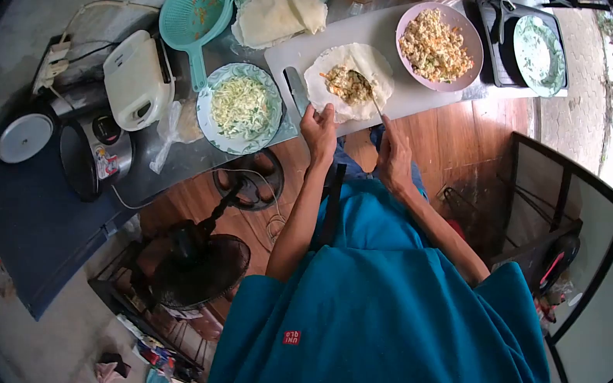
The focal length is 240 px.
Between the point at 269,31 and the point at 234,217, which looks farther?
the point at 234,217

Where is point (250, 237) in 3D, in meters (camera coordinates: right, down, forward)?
(-0.419, 0.346, 1.727)

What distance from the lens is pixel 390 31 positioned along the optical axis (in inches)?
15.79

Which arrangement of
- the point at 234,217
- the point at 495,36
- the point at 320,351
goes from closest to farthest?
the point at 320,351, the point at 495,36, the point at 234,217

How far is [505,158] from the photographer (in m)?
1.153

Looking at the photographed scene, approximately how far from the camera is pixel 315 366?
187 millimetres

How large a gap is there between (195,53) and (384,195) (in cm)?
49.7

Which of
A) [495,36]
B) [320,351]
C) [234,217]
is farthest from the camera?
[234,217]

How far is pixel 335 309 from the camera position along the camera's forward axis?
10.07 inches

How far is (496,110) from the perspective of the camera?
1015 mm

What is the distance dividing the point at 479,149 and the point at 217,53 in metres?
1.447

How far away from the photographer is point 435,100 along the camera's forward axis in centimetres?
44.5

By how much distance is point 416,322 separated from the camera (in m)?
0.206

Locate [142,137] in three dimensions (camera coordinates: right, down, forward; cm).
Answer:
(-50.0, -16.7, 58.3)

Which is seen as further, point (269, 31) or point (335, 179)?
point (335, 179)

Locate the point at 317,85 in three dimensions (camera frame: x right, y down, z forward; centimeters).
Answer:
(2.2, -22.5, 46.9)

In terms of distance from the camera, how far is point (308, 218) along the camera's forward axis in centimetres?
42.7

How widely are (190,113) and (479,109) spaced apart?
141.5cm

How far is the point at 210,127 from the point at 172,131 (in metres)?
0.106

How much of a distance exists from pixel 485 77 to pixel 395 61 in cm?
23.1

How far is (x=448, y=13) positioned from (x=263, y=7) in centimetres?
38.7

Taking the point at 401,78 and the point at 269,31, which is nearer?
the point at 269,31

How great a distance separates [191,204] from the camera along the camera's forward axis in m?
1.693
